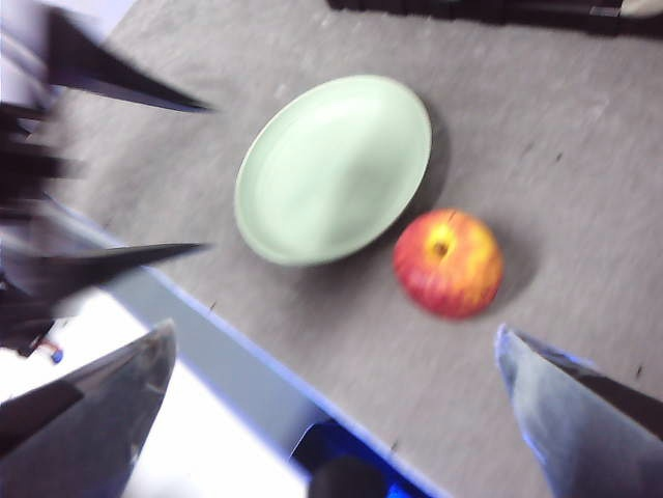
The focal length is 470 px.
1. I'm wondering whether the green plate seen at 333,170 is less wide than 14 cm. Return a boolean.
False
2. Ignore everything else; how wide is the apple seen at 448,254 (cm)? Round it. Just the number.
7
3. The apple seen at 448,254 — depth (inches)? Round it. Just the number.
12
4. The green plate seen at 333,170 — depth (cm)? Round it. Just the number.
46
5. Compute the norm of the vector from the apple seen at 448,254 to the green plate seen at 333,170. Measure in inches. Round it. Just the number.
8
